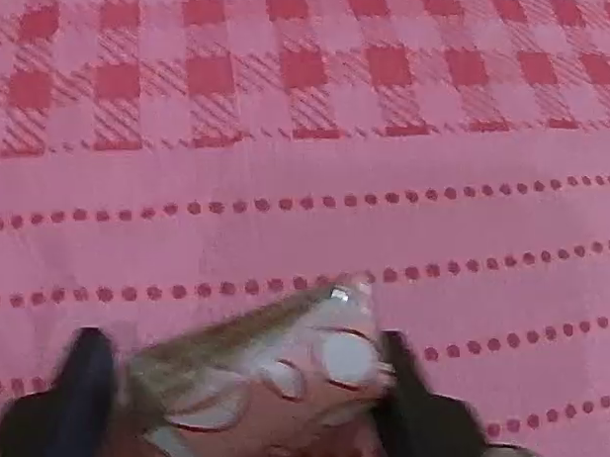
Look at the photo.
Can you estimate how long the small pink-and-white snack seen at (x=231, y=396) is?
4.3 centimetres

